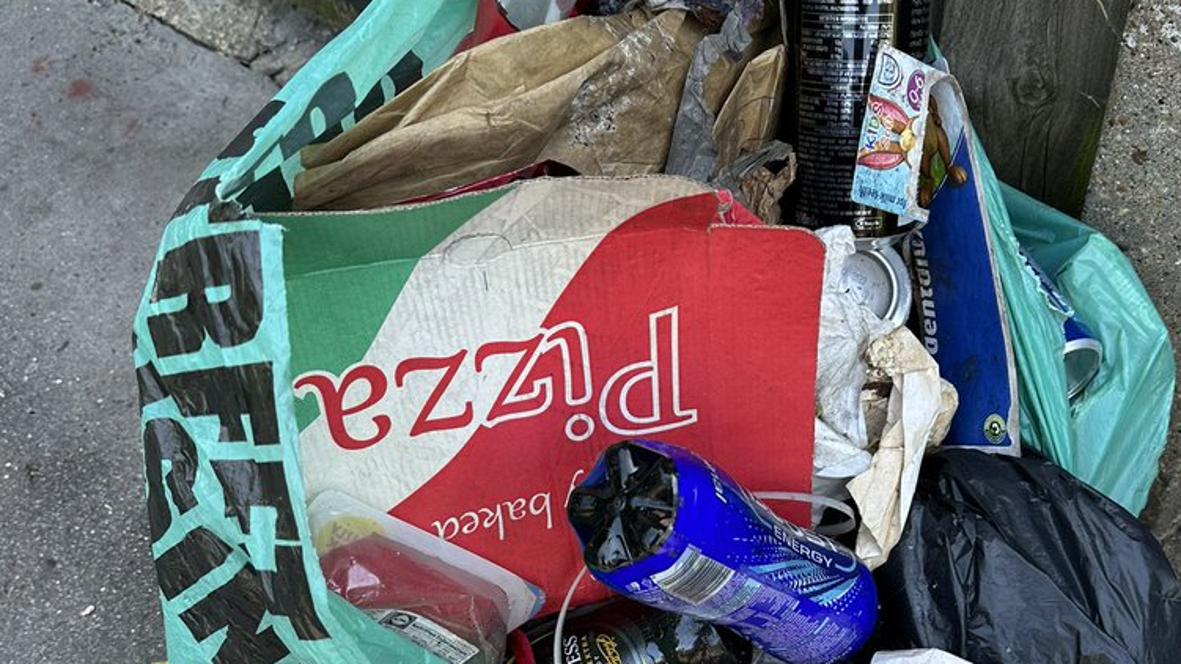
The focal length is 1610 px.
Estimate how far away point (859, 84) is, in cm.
75.3
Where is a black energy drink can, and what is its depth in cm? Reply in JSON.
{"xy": [853, 22], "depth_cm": 74.1}
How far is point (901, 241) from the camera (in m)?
0.780
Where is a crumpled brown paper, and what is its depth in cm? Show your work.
Position in the image: (518, 112)
Opposite edges: (299, 181), (703, 36)
Apparent size = √((703 - 299)² + (181 - 36)²) = 429 px
Real size ≈ 19.4 cm
Depth = focal length · real size / apparent size = 1610 · 19.4 / 429 = 72.8 cm
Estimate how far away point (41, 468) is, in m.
1.021
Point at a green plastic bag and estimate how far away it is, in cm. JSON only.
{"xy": [255, 485], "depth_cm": 63.6}
